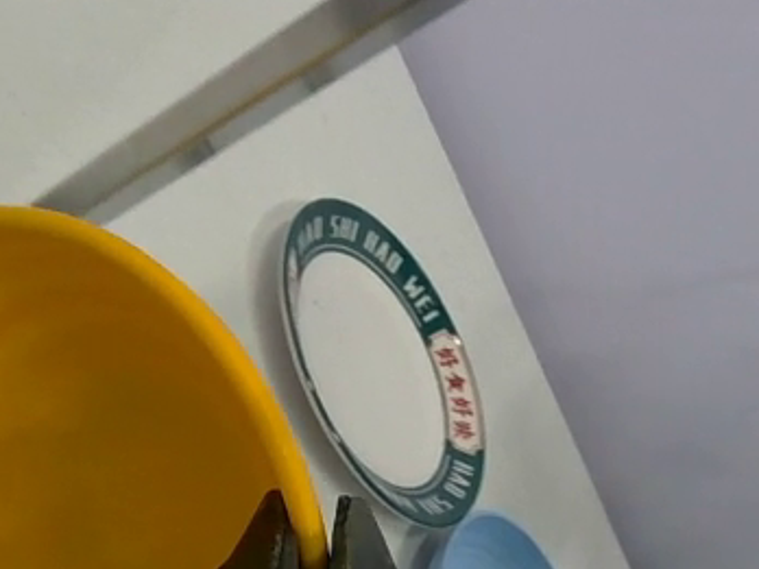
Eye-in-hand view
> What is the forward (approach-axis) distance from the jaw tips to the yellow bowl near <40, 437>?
~3.0 cm
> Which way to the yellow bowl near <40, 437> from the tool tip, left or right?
Left
